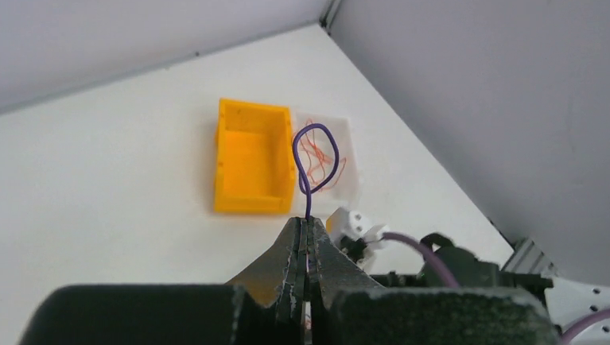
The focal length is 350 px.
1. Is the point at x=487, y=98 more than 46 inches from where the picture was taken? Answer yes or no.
no
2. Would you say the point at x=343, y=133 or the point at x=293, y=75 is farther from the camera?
Probably the point at x=293, y=75.
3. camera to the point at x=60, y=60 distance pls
The camera is 21.0 inches from the point at x=60, y=60.
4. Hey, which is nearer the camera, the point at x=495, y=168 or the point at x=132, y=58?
Closer: the point at x=132, y=58
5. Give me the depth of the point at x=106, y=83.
Around 23.8 inches.
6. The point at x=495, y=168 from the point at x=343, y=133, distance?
roughly 14.2 inches
